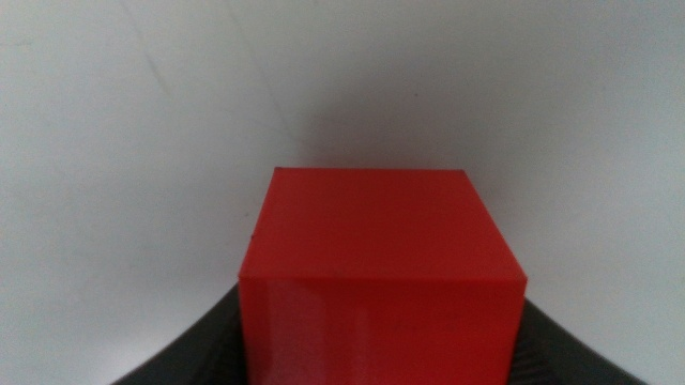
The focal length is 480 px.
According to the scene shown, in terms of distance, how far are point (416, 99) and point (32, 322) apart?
0.425ft

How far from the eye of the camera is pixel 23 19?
11.8cm

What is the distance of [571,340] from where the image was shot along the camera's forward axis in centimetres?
8.8

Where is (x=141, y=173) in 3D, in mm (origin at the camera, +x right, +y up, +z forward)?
(-52, 6, 130)

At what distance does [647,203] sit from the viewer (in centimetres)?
13.4

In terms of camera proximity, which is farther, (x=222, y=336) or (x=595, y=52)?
(x=595, y=52)

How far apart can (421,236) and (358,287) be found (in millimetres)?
19

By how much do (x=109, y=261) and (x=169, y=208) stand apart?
25mm

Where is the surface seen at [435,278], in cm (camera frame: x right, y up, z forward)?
(1.7, -1.4, 8.3)

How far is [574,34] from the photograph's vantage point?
120mm

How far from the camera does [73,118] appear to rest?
125 mm

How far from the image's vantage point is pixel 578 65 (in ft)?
0.402

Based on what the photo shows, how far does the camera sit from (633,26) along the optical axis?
120 mm

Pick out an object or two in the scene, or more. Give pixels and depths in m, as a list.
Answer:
- cube [380, 279]: 0.082 m

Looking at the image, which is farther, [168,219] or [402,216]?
[168,219]

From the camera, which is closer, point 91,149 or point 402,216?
point 402,216

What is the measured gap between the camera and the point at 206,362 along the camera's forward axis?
0.080m

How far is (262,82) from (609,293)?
11.6 cm
